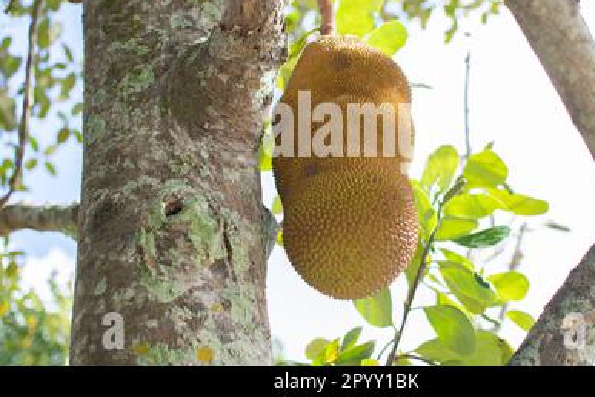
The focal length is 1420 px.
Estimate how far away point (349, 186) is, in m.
2.256
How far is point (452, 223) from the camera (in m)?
2.446
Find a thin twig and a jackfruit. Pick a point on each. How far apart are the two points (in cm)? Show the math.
Thin twig: pixel (412, 291), depth ≈ 239.7 cm
Jackfruit: pixel (351, 186), depth ≈ 225.6 cm
Difference across the image ≈ 20.8 cm
Depth difference = 239.7 − 225.6 = 14.1 cm
Total distance = √(difference across the image² + depth difference²) = √(20.8² + 14.1²) = 25.1 cm
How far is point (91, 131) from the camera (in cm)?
206.7
